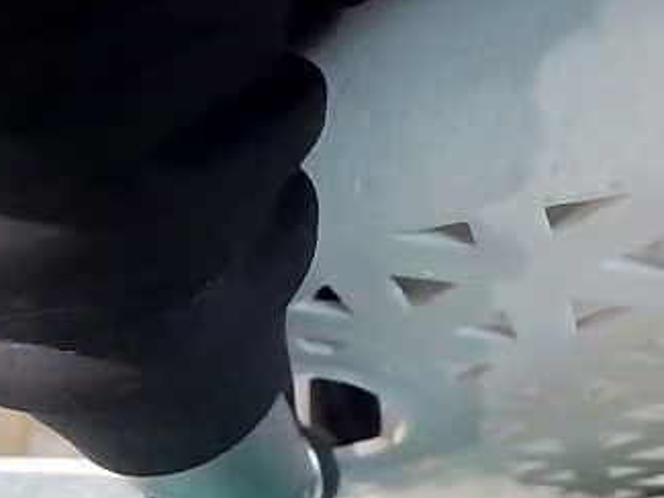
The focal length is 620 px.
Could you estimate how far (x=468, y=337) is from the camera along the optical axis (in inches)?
3.93

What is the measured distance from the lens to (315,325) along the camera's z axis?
4.13 inches

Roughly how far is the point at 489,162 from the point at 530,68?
1.3cm

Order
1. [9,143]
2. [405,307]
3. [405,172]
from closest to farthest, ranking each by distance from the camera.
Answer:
[9,143] < [405,172] < [405,307]

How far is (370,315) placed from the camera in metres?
0.10

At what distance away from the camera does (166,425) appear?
77 millimetres

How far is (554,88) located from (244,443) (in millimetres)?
63

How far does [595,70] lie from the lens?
0.06 m

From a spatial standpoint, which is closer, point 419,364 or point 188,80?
point 188,80

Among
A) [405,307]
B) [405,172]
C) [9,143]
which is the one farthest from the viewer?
[405,307]

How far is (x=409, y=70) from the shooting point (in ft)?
0.21

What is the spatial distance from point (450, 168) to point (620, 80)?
2.0 centimetres

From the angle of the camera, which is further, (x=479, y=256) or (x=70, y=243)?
(x=479, y=256)

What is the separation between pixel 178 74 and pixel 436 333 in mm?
64

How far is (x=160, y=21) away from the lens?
46 mm

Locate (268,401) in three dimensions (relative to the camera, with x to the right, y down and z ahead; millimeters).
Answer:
(-9, 21, 86)

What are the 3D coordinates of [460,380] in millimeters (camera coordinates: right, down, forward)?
(24, 25, 112)

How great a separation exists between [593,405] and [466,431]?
0.03m

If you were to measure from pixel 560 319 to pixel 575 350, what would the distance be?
1.0 cm

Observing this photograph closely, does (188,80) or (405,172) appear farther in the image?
(405,172)

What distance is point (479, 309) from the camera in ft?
0.31

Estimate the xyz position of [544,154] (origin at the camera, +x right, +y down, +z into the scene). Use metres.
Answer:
(0.024, -0.011, 0.067)

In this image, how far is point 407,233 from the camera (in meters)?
0.08
